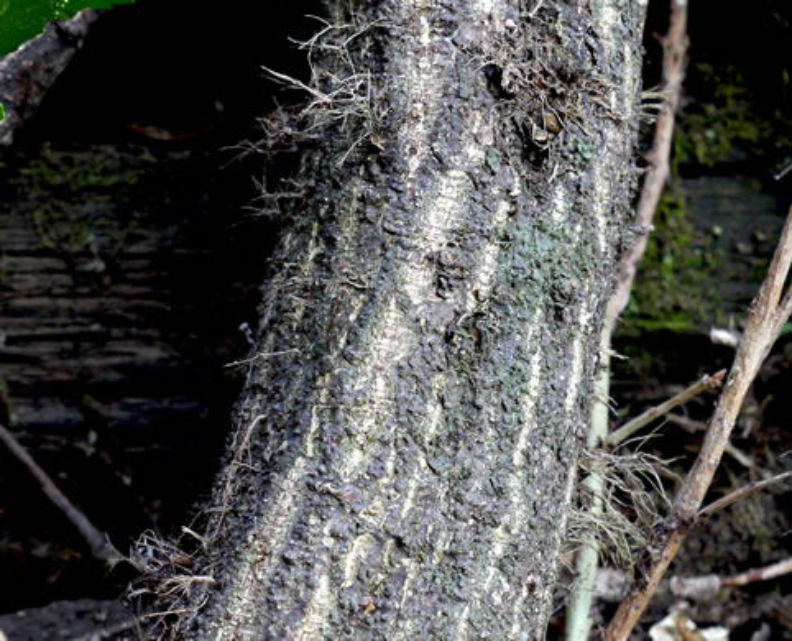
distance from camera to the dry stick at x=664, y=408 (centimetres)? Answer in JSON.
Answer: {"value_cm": 34.0}
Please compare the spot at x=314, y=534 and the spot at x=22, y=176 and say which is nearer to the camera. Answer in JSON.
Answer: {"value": "spot at x=314, y=534"}
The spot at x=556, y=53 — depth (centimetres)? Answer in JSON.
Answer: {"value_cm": 28.9}
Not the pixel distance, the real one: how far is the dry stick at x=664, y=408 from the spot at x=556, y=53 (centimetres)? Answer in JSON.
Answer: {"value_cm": 10.9}
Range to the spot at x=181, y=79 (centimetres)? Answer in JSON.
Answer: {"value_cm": 39.8}
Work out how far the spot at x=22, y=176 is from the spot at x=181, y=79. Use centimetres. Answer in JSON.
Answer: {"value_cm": 6.1}
